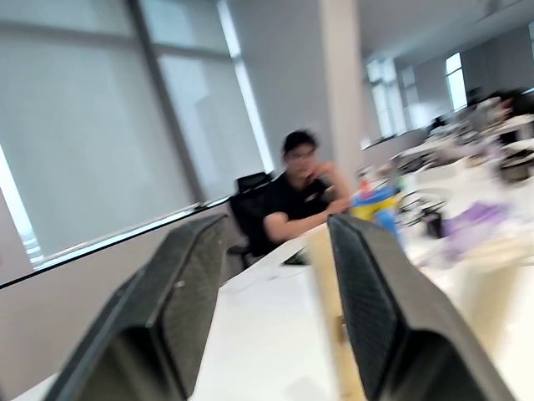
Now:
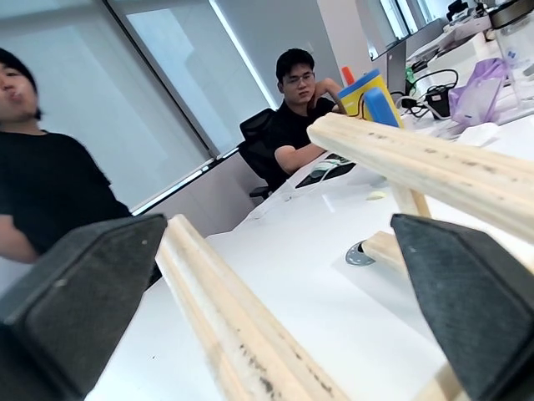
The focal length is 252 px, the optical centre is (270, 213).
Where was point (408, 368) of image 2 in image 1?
out of view
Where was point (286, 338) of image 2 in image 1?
out of view
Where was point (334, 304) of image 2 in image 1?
out of view
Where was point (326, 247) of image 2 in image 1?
[316, 362]
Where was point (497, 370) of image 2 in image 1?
on the gripper
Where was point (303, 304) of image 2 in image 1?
out of view
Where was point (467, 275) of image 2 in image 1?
on the gripper
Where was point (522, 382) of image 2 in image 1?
on the gripper
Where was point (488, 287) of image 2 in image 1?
on the gripper
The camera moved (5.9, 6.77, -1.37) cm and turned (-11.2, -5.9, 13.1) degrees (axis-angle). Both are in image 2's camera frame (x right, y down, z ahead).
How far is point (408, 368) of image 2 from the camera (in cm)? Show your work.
Same point in image 1: out of view, so can't triangulate
Depth ≈ 20.0 cm
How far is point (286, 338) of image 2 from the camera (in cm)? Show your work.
Same point in image 1: out of view, so can't triangulate
Depth ≈ 8.5 cm
